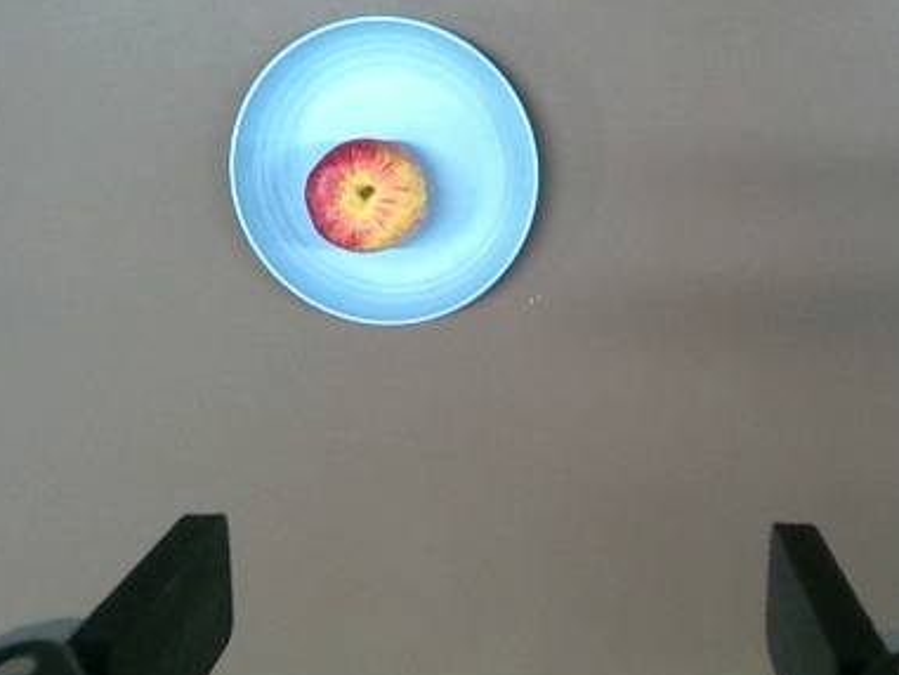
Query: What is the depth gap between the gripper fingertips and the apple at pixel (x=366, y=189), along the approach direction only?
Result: About 39.3 centimeters
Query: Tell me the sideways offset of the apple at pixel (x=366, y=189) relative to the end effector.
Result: Left by 10.7 centimeters
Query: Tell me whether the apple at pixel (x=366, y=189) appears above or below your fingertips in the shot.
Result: Above
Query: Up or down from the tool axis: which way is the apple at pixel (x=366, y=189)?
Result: Up
